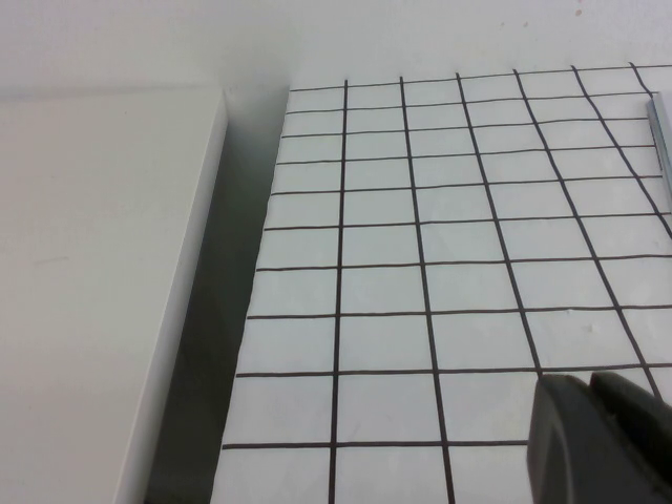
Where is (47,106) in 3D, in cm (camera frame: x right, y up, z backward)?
(-27.1, 13.8, -59.3)

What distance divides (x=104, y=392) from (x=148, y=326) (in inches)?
2.00

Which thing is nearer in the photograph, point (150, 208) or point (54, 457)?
point (54, 457)

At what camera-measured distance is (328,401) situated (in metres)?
0.30

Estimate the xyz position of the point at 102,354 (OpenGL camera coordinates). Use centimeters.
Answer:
(-12.7, -5.4, -34.1)

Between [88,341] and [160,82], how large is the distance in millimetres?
321

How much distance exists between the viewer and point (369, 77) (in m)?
0.57

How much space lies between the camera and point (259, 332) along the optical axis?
0.34 meters

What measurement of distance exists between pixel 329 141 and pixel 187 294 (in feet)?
0.56

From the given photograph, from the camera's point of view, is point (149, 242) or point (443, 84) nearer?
point (149, 242)

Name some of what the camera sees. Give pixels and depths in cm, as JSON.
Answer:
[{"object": "white panel", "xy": [95, 261], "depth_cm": 40.4}]

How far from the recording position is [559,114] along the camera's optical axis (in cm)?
49.6

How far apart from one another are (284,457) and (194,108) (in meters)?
0.38

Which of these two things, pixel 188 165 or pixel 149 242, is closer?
pixel 149 242

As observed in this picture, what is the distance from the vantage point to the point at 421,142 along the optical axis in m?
0.48

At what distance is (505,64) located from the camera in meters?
0.56

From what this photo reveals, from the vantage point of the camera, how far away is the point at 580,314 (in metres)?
0.33

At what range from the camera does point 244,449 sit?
0.29 metres
